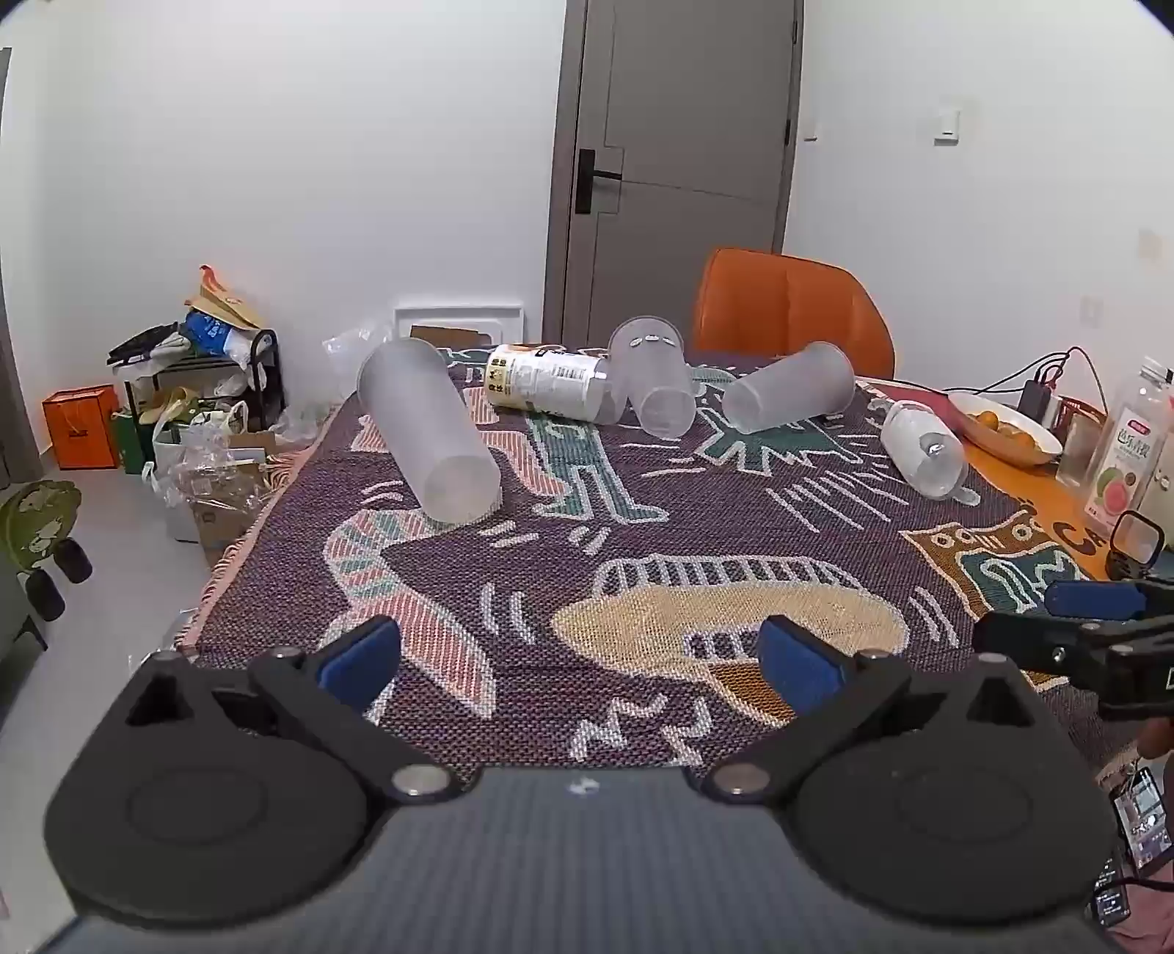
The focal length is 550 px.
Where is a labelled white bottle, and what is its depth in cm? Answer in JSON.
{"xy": [546, 381], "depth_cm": 48.2}
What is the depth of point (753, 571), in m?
0.337
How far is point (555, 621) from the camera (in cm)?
28.5
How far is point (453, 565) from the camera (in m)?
0.317
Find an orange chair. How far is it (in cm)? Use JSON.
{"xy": [793, 312], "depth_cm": 101.5}
